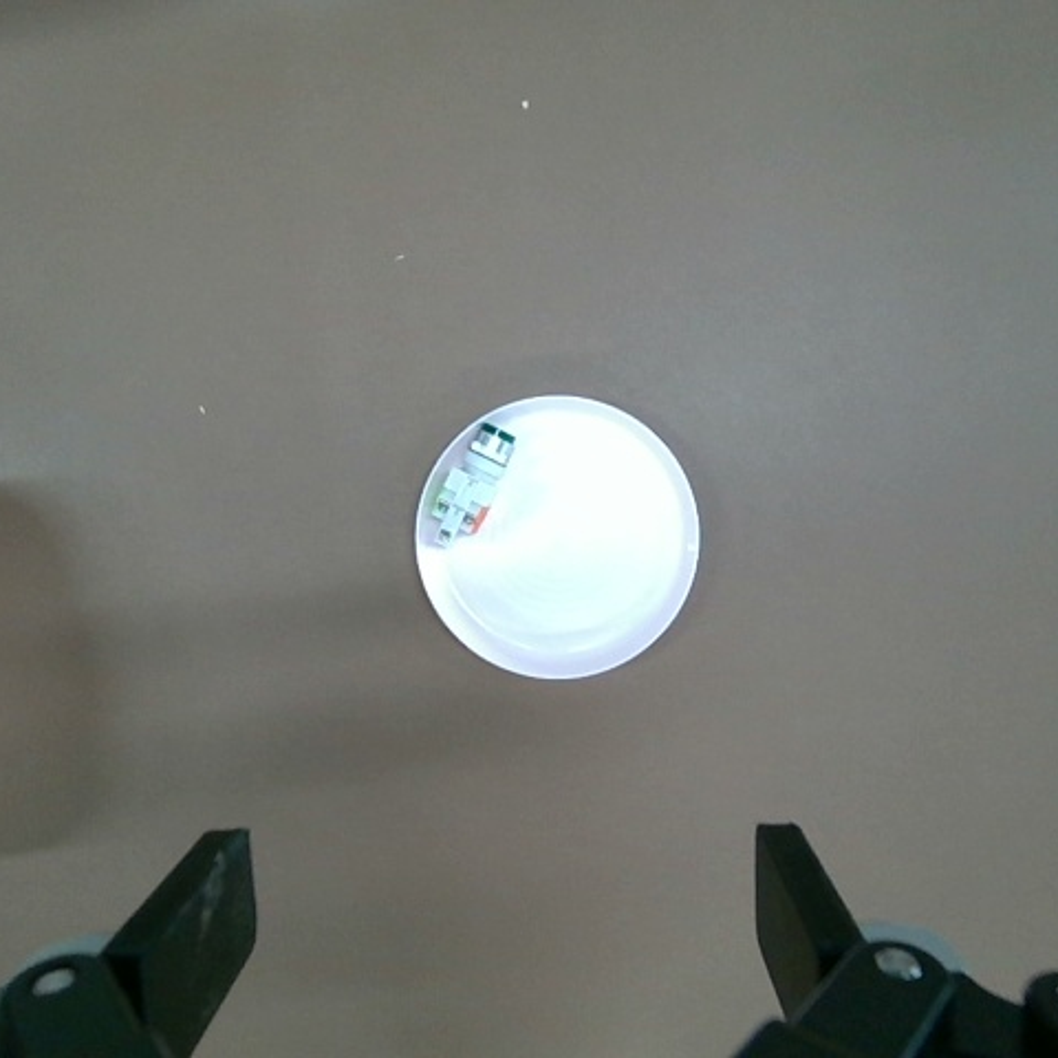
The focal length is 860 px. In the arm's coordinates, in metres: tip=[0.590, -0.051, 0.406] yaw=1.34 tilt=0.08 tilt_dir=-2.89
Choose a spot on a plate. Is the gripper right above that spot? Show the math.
Plate: at (578, 567)
Spot straight below the gripper: (560, 591)
Gap right in the image ≈ 0.013 m
Gap up in the image ≈ 0.015 m
Image right, in the arm's axes = (cos(yaw), sin(yaw)) = (cos(1.34), sin(1.34)) = (0.229, 0.973)
Image up, in the arm's axes = (-sin(yaw), cos(yaw)) = (-0.973, 0.229)
Move = gap right × image right + gap up × image up = 0.013 × (0.229, 0.973) + 0.015 × (-0.973, 0.229) = (-0.012, 0.016) m
New position = tip + move = (0.590, -0.051) + (-0.012, 0.016) = (0.578, -0.035) m
Distance to move = √((-0.012)² + 0.016²) = 0.02000 m
Lined up (within 0.02 m)? 0.02000 ≥ 0.02, so no
